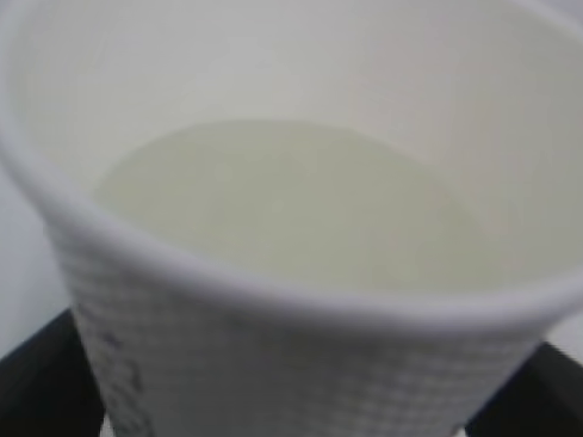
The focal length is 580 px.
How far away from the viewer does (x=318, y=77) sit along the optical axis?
0.440ft

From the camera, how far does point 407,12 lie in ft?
0.406

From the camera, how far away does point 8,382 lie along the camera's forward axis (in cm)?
8.6

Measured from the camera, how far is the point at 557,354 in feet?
0.318

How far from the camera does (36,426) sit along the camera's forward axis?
88mm

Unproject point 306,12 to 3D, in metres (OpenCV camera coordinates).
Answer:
(0.003, -0.044, 0.124)

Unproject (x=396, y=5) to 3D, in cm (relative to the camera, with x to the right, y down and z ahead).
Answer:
(2.2, -4.5, 12.3)

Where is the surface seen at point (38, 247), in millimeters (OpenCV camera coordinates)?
(-91, 10, 210)

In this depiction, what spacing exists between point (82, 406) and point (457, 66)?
101 millimetres

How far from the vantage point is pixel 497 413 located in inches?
4.06

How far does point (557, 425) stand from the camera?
8.5 centimetres

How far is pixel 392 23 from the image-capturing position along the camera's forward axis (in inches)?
4.94

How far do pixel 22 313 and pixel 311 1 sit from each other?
135mm

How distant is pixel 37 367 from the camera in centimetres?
9.0

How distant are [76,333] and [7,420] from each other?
25 mm

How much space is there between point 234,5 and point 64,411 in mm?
81
